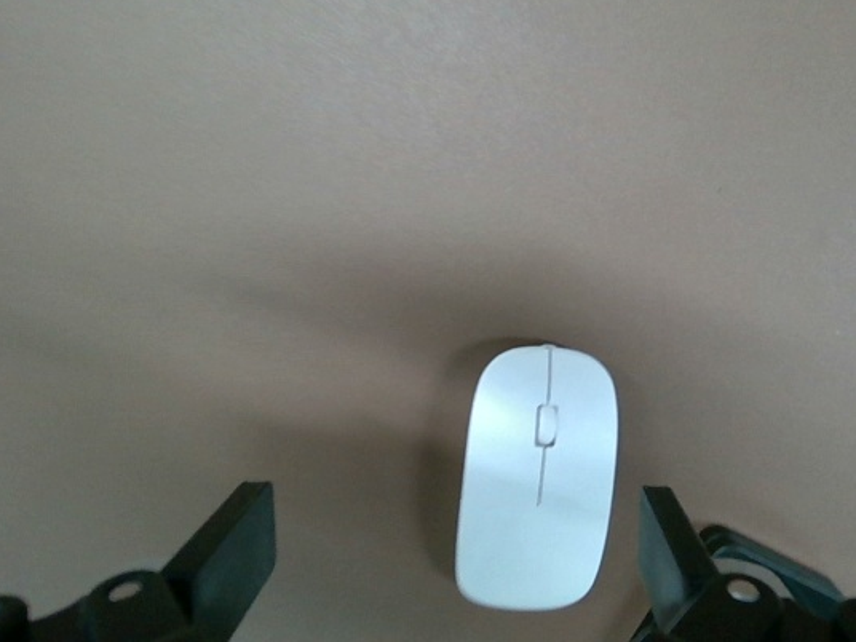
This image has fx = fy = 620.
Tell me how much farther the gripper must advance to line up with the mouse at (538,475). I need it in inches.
Along the gripper's pointing direction, the mouse at (538,475) lies ahead of the fingertips by 2.6 in.
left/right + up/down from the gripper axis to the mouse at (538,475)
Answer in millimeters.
The sideways and vertical offset from the gripper's axis to the mouse at (538,475) is 26 mm to the right and 22 mm down.
